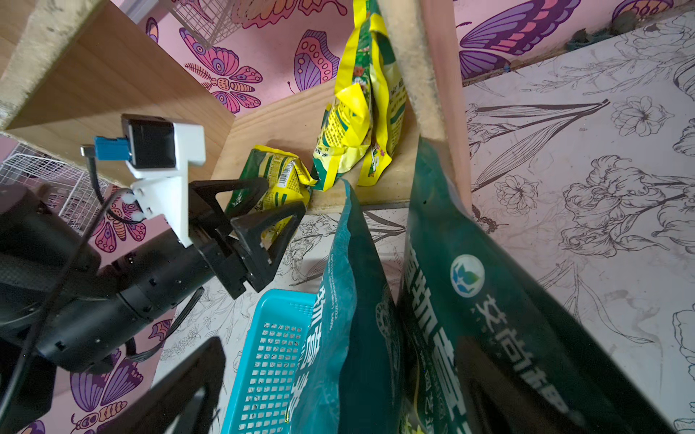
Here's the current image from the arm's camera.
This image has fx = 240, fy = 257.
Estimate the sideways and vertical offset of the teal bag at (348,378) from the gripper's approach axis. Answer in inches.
Right by 0.1 inches, then down by 1.3 inches.

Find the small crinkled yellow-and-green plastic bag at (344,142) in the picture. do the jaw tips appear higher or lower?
Lower.

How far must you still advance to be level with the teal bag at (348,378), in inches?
0.4 inches.

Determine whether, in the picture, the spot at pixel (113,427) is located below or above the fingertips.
Below.

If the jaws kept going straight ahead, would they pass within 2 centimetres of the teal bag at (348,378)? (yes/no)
No.

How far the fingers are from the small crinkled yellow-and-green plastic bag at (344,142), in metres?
0.140 metres.

